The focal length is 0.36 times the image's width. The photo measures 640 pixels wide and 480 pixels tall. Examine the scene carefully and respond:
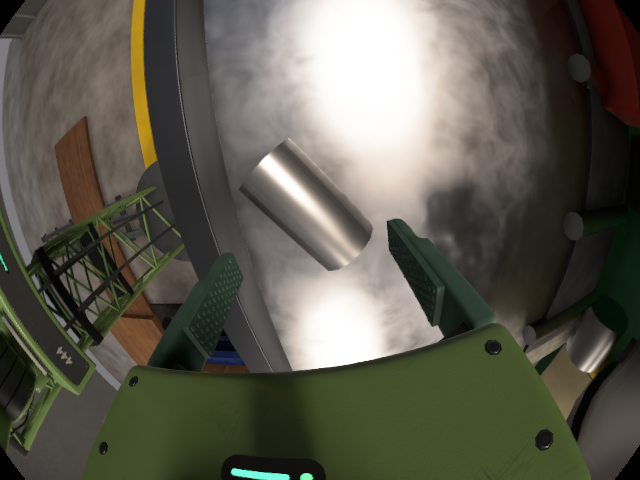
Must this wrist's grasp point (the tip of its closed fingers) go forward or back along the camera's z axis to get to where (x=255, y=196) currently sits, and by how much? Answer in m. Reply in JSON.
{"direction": "forward", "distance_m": 0.045}

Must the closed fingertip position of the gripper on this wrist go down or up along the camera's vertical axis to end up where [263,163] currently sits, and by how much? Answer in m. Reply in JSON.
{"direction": "up", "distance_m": 0.069}

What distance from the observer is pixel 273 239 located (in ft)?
0.916

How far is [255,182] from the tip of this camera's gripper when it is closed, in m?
0.081

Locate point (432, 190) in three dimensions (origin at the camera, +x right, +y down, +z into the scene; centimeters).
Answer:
(13.8, -6.1, 25.3)

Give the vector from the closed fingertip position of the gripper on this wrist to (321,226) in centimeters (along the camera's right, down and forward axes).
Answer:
(0.8, -1.9, 5.2)

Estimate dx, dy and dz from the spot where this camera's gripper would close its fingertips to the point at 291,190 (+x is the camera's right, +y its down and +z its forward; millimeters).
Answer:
(-17, -48, 39)

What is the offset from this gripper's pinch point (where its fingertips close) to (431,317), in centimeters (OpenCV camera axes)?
(5.2, 2.5, -6.3)

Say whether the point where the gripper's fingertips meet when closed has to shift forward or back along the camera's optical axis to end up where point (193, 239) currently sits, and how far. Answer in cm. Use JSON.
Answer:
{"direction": "forward", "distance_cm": 5.5}

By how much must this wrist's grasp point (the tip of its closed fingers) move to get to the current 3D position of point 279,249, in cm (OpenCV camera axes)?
(-4.5, 0.5, 13.9)

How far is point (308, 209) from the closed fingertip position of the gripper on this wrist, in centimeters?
5.7

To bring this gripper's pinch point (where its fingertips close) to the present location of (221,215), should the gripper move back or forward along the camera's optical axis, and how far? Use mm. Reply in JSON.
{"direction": "forward", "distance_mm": 74}

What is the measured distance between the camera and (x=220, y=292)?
4.60 inches

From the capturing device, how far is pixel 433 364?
38mm

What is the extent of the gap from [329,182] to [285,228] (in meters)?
0.058

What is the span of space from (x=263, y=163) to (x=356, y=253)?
11.5cm

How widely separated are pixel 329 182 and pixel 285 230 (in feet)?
0.197

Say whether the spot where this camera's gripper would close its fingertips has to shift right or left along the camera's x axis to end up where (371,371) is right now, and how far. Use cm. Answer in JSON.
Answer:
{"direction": "right", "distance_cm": 1.7}

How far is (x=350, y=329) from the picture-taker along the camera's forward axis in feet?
1.145

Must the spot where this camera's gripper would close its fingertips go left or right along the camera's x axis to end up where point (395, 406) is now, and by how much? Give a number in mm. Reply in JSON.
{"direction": "right", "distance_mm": 20}
